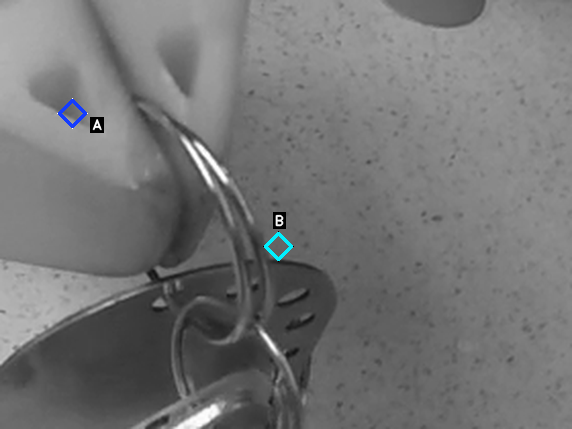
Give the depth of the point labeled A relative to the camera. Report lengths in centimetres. 6.6 centimeters
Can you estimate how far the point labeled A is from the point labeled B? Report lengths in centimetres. 29.2 centimeters
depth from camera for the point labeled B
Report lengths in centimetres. 35.8 centimeters
